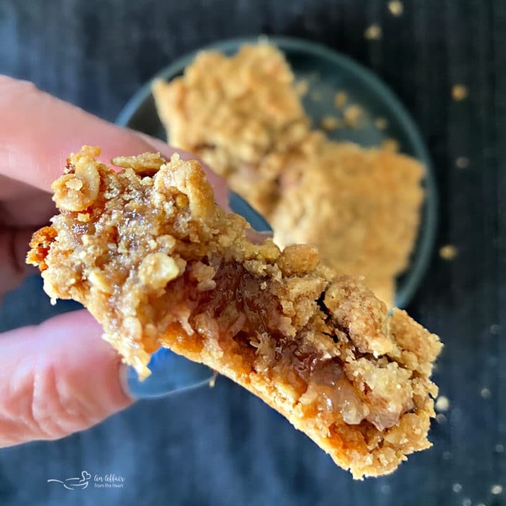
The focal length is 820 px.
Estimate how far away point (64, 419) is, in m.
0.306
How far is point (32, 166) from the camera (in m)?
0.299
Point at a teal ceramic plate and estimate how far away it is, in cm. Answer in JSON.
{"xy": [321, 105], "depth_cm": 39.7}
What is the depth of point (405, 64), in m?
0.402
